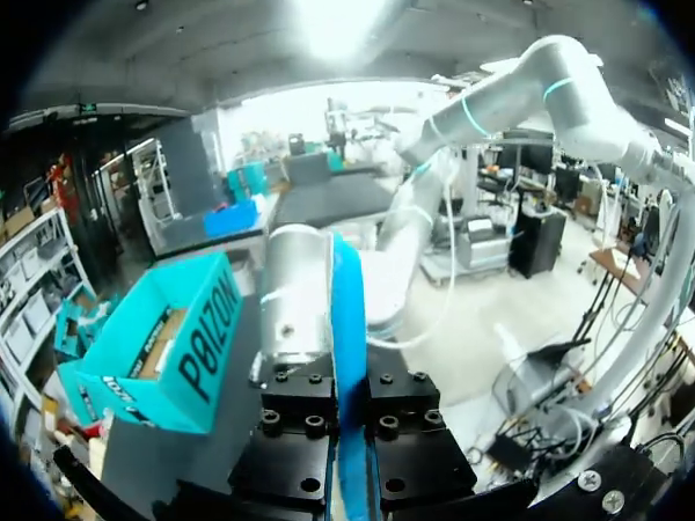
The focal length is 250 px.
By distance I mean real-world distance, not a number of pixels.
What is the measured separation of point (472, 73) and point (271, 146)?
14.178 feet

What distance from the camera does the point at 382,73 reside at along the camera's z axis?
12.025 feet

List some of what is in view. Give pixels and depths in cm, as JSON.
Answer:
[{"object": "shoebox", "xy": [163, 342], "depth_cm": 49.5}, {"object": "insole", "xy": [349, 317], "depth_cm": 9.1}]

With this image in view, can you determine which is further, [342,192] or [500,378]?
[342,192]

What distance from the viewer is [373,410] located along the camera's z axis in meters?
0.071

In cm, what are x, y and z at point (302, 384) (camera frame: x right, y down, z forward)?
(-1.6, 4.4, 7.8)

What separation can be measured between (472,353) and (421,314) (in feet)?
1.479

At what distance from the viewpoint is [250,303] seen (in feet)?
2.069

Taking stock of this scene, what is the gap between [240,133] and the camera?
4.160 m

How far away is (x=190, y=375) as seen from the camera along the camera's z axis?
0.307 metres

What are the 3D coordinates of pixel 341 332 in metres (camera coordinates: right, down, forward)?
(-0.002, 0.028, 0.091)

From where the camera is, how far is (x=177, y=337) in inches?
11.99

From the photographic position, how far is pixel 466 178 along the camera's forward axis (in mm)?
1785

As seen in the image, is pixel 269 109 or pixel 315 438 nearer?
pixel 315 438

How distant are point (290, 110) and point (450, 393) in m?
5.028

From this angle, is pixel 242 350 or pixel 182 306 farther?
pixel 182 306

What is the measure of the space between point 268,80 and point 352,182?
3.706m

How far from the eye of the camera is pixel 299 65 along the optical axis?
11.617 feet
